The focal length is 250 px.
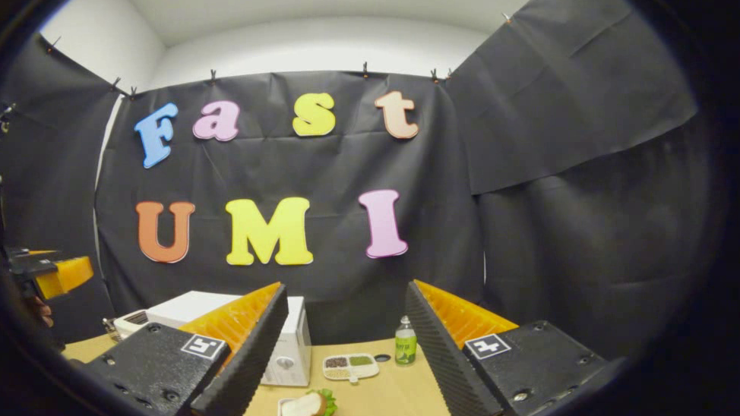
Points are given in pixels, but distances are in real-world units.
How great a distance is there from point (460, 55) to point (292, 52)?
1.424 meters

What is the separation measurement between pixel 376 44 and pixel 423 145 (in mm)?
1224

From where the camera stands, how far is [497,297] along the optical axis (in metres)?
0.801

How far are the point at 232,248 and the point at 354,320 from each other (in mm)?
545

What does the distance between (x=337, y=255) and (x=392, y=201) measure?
30.2 centimetres

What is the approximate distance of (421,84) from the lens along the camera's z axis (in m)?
1.058

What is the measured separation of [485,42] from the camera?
2.420 ft

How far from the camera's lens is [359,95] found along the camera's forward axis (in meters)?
1.000

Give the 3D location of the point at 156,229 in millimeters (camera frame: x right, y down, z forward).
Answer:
(-875, 130, 707)

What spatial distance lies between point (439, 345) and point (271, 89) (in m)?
1.184

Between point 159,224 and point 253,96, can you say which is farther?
point 253,96

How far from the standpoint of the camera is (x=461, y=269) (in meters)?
0.891

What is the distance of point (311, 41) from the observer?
53.15 inches

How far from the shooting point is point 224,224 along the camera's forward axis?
79.5 centimetres

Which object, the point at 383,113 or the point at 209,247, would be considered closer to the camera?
the point at 209,247

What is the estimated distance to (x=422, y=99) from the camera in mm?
1033

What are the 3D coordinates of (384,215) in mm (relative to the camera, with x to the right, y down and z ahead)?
(53, 31, 896)

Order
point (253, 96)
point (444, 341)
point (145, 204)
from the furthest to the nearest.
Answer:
point (253, 96), point (145, 204), point (444, 341)

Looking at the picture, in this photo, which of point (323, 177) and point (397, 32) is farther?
point (397, 32)

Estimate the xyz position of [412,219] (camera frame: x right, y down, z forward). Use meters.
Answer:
(0.164, 0.049, 0.914)

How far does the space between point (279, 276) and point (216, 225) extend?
331mm

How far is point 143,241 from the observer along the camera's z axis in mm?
670

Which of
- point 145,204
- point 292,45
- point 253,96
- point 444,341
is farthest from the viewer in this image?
point 292,45
